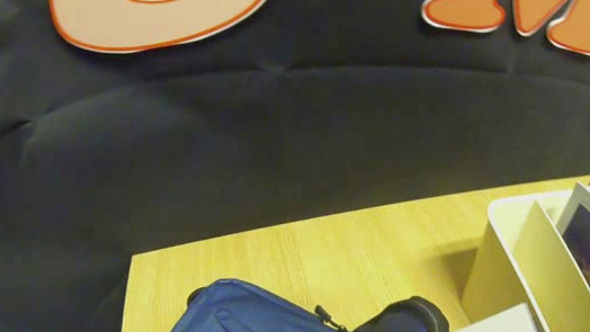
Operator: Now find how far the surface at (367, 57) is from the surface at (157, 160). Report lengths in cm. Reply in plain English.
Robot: distance from the surface at (157, 160) to the surface at (367, 57) is roughly 33.6 centimetres
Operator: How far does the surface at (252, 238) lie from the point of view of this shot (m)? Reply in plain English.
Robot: From where the picture was taken, the surface at (252, 238) is about 0.638 metres away.
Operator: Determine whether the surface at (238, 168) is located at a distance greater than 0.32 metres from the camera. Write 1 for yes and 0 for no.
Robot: 1
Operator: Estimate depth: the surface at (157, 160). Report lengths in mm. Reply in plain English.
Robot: The distance from the camera to the surface at (157, 160) is 525 millimetres.
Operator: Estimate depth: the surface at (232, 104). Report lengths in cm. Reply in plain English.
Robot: Looking through the camera, the surface at (232, 104) is about 48.5 centimetres away.
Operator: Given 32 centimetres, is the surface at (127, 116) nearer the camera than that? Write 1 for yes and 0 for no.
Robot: 0
